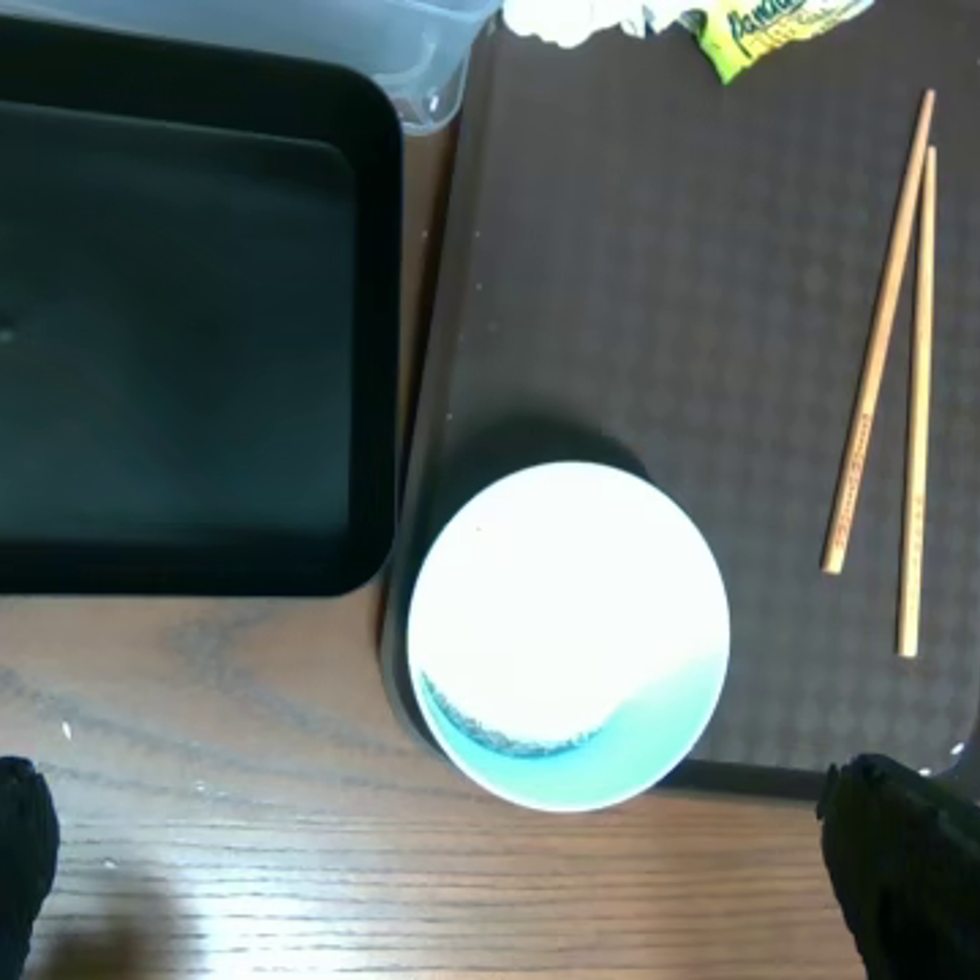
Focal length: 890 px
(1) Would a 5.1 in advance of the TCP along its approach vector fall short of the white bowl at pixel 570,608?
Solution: yes
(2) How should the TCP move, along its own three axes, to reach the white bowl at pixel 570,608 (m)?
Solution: right 0.053 m; down 0.119 m; forward 0.217 m
